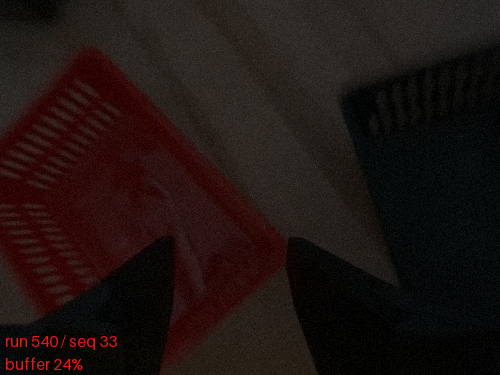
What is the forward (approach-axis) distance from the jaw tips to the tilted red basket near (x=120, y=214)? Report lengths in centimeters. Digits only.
11.3
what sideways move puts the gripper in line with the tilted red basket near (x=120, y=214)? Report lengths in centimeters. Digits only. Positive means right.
-6.1
